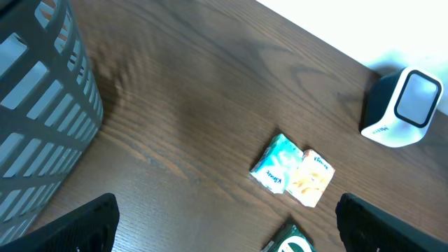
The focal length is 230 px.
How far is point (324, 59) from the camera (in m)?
0.444
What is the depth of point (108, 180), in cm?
29.9
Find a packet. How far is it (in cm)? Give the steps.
Position in the image: (281, 160)
Opposite edges: (264, 185), (293, 143)
Size in the image = sqrt((293 - 264)^2 + (185 - 143)^2) = 51 px
Actual size: about 7.7 cm
Depth = focal length * actual size / size in the image = 230 * 7.7 / 51 = 34.7 cm
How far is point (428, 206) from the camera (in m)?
0.426
